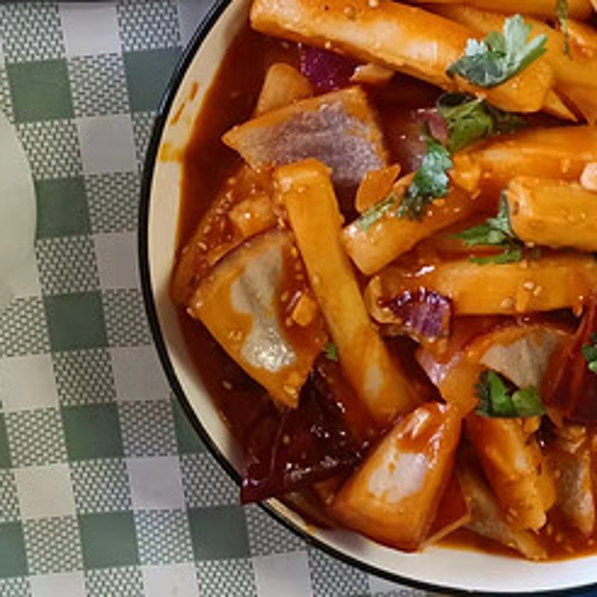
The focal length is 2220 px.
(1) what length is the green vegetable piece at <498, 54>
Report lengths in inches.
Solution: 0.9 inches
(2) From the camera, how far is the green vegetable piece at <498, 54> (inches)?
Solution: 19.7 inches
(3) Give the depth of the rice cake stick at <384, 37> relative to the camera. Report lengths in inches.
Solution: 20.1 inches
